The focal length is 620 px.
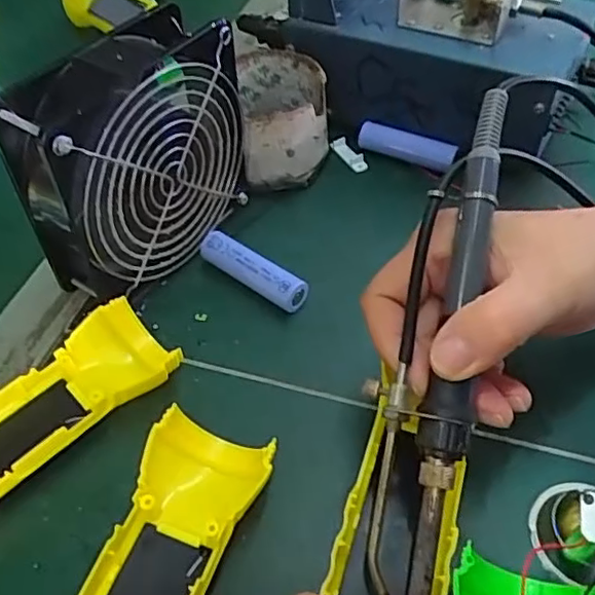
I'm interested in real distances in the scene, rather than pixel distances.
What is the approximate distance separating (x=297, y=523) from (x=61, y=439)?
106 millimetres

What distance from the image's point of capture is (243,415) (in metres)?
0.292

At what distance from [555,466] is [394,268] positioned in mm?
113

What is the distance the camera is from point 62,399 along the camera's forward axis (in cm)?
29.0

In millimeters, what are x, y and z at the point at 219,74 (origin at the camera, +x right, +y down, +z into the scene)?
(-38, -109, 304)

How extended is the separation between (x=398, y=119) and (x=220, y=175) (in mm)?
133

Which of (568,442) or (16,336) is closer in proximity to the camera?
(568,442)

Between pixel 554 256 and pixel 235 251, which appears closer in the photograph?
pixel 554 256

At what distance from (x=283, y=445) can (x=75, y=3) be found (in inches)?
18.32

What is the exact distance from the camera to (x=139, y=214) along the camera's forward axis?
30.3cm

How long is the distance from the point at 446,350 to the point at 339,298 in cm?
12.4

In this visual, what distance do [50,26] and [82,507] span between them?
23.40 inches

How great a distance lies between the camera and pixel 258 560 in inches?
9.91

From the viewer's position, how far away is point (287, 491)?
0.869 ft

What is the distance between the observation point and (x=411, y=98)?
39.0cm

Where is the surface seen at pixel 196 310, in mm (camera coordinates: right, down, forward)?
(-54, 7, 334)

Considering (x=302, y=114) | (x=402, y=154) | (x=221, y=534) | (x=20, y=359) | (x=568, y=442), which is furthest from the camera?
(x=402, y=154)

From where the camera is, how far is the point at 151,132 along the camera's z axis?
0.951ft

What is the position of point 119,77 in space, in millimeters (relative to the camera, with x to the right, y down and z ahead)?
(-77, -95, 268)

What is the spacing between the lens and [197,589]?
0.224 meters

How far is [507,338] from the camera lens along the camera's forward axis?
0.218 meters

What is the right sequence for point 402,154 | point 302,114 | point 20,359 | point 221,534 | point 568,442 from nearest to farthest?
point 221,534, point 568,442, point 20,359, point 302,114, point 402,154

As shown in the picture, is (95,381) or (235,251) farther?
(235,251)
